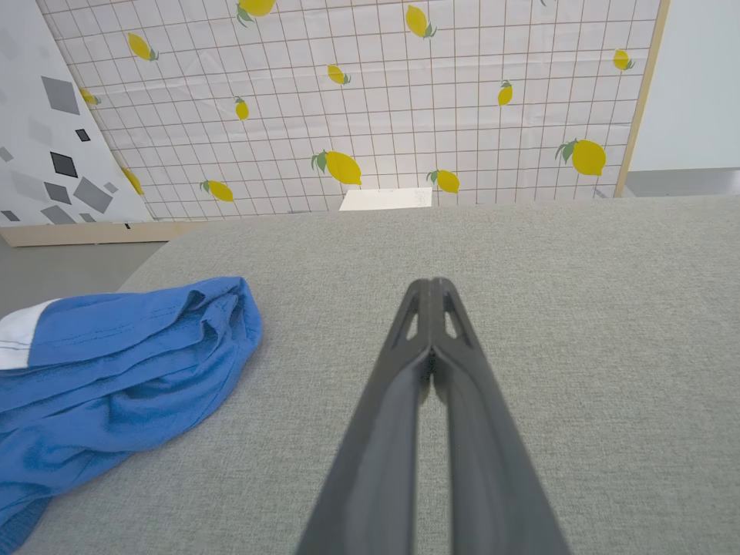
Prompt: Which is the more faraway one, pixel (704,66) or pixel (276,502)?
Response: pixel (704,66)

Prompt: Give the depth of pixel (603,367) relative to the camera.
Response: 9.0 inches

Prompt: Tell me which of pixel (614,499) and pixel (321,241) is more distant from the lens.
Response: pixel (321,241)

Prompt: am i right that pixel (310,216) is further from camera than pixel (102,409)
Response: yes

